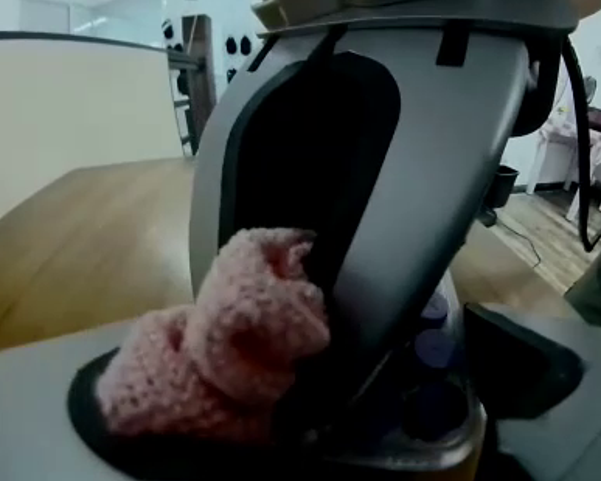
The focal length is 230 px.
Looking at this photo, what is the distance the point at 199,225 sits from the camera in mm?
90

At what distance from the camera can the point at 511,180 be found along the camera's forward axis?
4.419ft

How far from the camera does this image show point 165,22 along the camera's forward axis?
6.706ft

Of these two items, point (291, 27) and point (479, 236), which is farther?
point (479, 236)

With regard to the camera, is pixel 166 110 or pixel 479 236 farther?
pixel 166 110

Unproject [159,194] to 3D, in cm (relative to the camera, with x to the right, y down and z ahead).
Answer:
(-16.6, -4.8, 25.5)

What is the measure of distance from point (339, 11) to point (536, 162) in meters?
2.73

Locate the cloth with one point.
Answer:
[218, 335]

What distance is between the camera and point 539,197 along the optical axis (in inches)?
62.60

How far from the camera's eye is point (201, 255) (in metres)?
0.09

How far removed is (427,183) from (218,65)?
11.297 ft

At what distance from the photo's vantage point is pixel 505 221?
4.568 feet

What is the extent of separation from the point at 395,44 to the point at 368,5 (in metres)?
0.02

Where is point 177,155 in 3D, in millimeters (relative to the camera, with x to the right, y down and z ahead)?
(-471, -301, 812)

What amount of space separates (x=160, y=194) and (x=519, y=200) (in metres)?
2.55

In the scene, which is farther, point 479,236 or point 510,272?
point 479,236

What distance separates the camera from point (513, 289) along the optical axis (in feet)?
0.37

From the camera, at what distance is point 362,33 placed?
6.0cm
